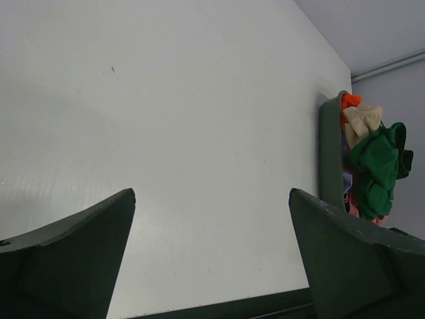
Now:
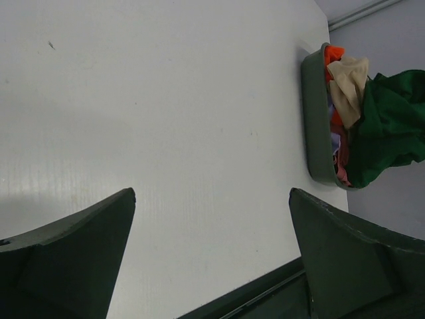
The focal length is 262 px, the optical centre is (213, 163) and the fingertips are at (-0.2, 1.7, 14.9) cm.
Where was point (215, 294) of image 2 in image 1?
[213, 299]
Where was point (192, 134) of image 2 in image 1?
[210, 153]
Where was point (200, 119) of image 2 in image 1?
[218, 142]
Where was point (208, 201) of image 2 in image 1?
[215, 214]
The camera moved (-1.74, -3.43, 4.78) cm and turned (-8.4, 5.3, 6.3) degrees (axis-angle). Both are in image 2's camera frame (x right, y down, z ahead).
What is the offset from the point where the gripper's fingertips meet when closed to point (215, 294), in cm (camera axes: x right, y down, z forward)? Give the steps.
Match in image 1: (213, 299)
Lens distortion: small
With the camera's turn undone = (213, 299) rotated by (8.4, -5.3, -6.3) degrees = (201, 254)
Parallax in y = 254 - 294 = -40 px
Pixels from centre = 254 - 163 = 91 px
Depth = (focal length * move down - pixels from centre * move ahead) / parallax = (262 * (-3.43) - 91 * 4.78) / (-40) = (-898.66 - 434.98) / (-40) = -1333.64 / (-40) = 33.3 cm
Right of the camera = (x - centre x) * depth / focal length = (215 - 213) * 33.3 / 262 = 0.3 cm
Down from the camera = (y - centre y) * depth / focal length = (294 - 163) * 33.3 / 262 = 16.6 cm
From the fingertips = (right, down, depth) - fingertips = (0.3, 16.6, 33.3) - (-0.2, 1.7, 14.9) = (0.5, 14.9, 18.4) cm
Would closing now pinch that exact spot? no
